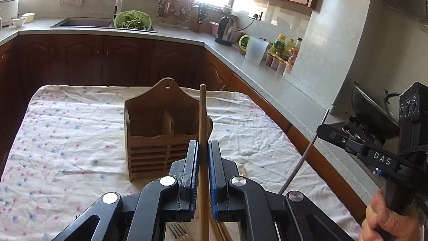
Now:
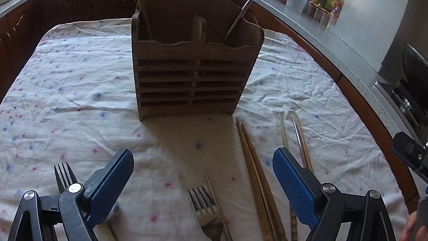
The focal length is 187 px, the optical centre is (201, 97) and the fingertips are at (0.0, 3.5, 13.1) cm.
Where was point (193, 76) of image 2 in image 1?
[166, 154]
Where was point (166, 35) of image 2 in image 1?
[145, 124]
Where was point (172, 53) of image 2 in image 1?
[152, 143]
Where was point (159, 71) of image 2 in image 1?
[144, 153]
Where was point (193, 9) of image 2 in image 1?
[164, 104]
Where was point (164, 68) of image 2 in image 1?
[147, 151]
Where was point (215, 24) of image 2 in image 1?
[180, 114]
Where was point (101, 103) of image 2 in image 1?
[99, 167]
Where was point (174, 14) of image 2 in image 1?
[151, 110]
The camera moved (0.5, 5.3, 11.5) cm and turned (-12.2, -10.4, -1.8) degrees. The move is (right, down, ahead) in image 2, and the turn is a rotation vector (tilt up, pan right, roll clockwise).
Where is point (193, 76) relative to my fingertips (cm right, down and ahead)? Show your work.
Same point in image 1: (166, 154)
Lens distortion: too large to triangulate
Depth by eye ≈ 21.7 cm
Right of the camera = (x − centre x) × depth / focal length = (193 − 201) × 21.7 / 187 = -0.9 cm
Down from the camera = (y − centre y) × depth / focal length = (76 − 97) × 21.7 / 187 = -2.4 cm
Offset = (right, down, depth) − fingertips = (-0.9, -2.4, 21.7) − (0.0, 3.5, 13.1) = (-0.9, -5.9, 8.6) cm
Would closing now pinch that exact spot? no
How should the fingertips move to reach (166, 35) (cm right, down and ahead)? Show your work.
Same point in image 1: (145, 124)
Lens distortion: too large to triangulate
Depth by eye ≈ 22.6 cm
Right of the camera ≈ -4.4 cm
Down from the camera ≈ -7.9 cm
Offset = (right, down, depth) − fingertips = (-4.4, -7.9, 22.6) − (0.0, 3.5, 13.1) = (-4.4, -11.4, 9.5) cm
Would closing now pinch that exact spot? no
